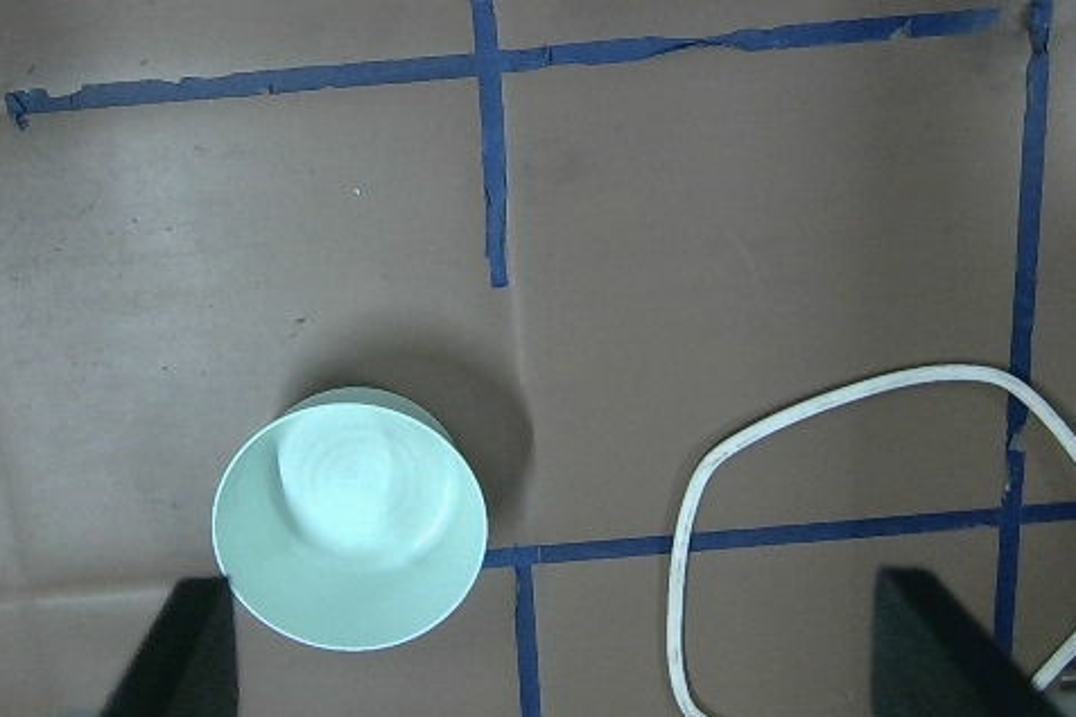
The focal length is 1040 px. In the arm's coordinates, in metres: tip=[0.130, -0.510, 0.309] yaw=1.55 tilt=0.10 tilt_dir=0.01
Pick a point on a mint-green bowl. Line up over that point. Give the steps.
Mint-green bowl: at (349, 519)
Where the gripper would land: (497, 215)
Error right in the picture ≈ -0.071 m
Error up in the picture ≈ -0.147 m
Picture right, in the arm's axes = (cos(yaw), sin(yaw)) = (cos(1.55), sin(1.55)) = (0.021, 1.000)
Picture up, in the arm's axes = (-sin(yaw), cos(yaw)) = (-1.000, 0.021)
Move = error right × picture right + error up × picture up = -0.071 × (0.021, 1.000) + (-0.147) × (-1.000, 0.021) = (0.146, -0.074) m
Target = tip + move = (0.130, -0.510) + (0.146, -0.074) = (0.276, -0.584) m
Length of the move = √(0.146² + (-0.074)²) = 0.164 m
Lined up before the move (within 0.02 m)? 0.164 ≥ 0.02, so no
